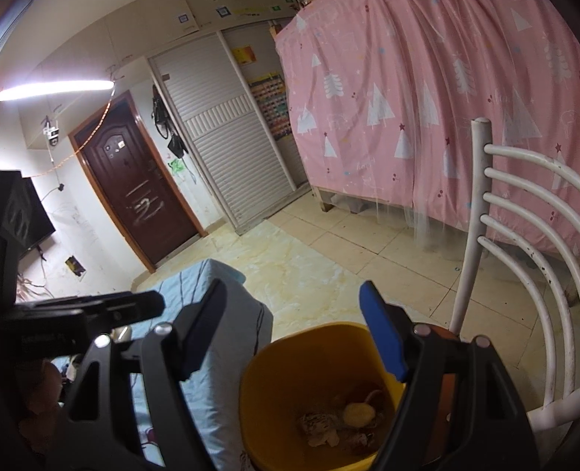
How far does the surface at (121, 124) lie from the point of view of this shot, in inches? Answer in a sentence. From the lens, the surface at (121, 124) is about 73.3 inches away.
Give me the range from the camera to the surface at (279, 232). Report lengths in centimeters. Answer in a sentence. The surface at (279, 232) sits 197.1 centimeters from the camera.
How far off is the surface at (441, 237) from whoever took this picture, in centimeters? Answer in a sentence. The estimated depth of the surface at (441, 237) from the camera is 98.2 centimeters.
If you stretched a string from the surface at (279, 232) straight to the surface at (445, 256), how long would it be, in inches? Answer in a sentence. The vector from the surface at (279, 232) to the surface at (445, 256) has a length of 52.5 inches.
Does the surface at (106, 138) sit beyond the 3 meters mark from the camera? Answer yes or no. no
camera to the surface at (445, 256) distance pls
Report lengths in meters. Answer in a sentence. The surface at (445, 256) lies at roughly 1.006 meters from the camera.
